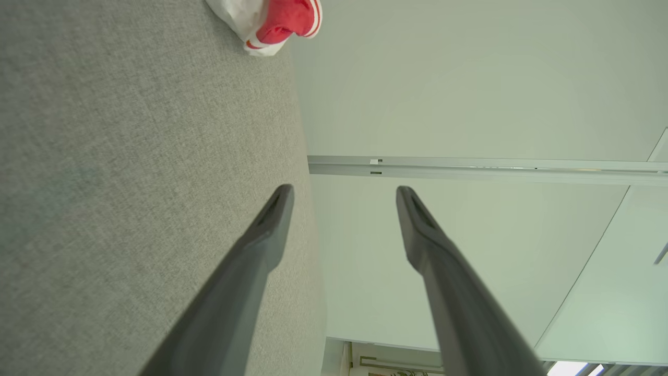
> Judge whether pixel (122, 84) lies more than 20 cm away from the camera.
No
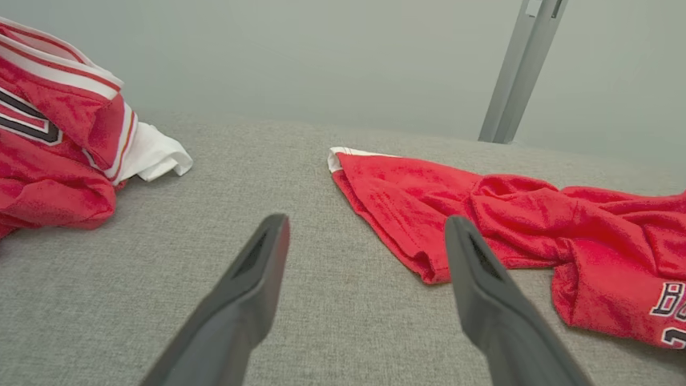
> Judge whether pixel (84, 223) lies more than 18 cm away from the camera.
Yes
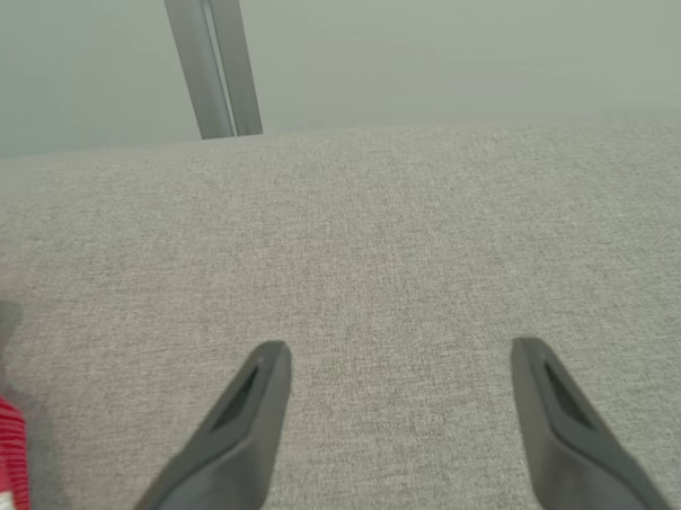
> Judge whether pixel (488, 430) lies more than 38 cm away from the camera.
No
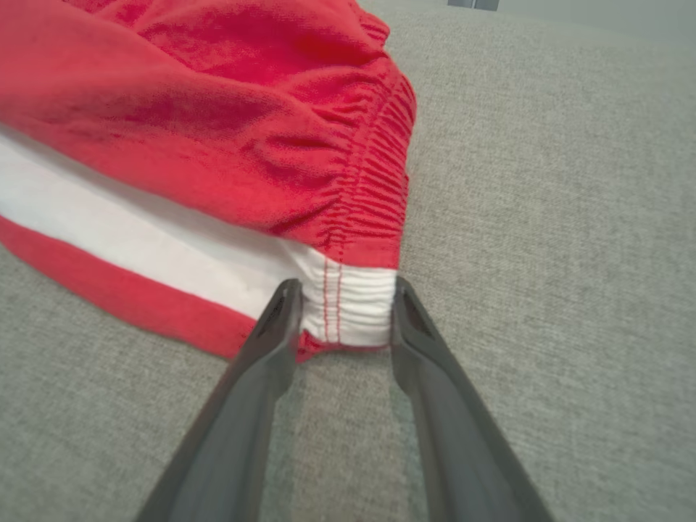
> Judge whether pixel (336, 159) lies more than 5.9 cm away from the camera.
Yes
